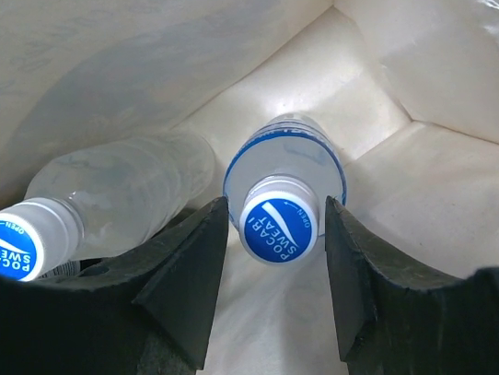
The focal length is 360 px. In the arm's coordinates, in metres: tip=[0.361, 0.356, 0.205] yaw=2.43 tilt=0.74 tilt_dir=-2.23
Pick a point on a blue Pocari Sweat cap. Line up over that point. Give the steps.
Blue Pocari Sweat cap: pixel (278, 220)
Going straight down, the gripper lands at: (274, 205)
Error right in the image ≈ 0.004 m
Error up in the image ≈ 0.000 m
Image right, in the arm's axes = (cos(yaw), sin(yaw)) = (cos(2.43), sin(2.43)) = (-0.757, 0.653)
Image up, in the arm's axes = (-sin(yaw), cos(yaw)) = (-0.653, -0.757)
Move = error right × image right + error up × image up = 0.004 × (-0.757, 0.653) + 0.000 × (-0.653, -0.757) = (-0.003, 0.003) m
Goal = tip + move = (0.361, 0.356) + (-0.003, 0.003) = (0.358, 0.359) m
Distance to move = √((-0.003)² + 0.003²) = 0.004 m
Lined up to begin with (within 0.02 m)? 0.004 < 0.02, so yes
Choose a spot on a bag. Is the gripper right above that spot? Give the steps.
Bag: pixel (170, 34)
Going straight down, the gripper lands at: (274, 205)
Error right in the image ≈ -0.055 m
Error up in the image ≈ 0.076 m
Image right, in the arm's axes = (cos(yaw), sin(yaw)) = (cos(2.43), sin(2.43)) = (-0.757, 0.653)
Image up, in the arm's axes = (-sin(yaw), cos(yaw)) = (-0.653, -0.757)
Move = error right × image right + error up × image up = -0.055 × (-0.757, 0.653) + 0.076 × (-0.653, -0.757) = (-0.008, -0.093) m
Goal = tip + move = (0.361, 0.356) + (-0.008, -0.093) = (0.353, 0.263) m
Distance to move = √((-0.008)² + (-0.093)²) = 0.093 m
Lined up (within 0.02 m)? 0.093 ≥ 0.02, so no
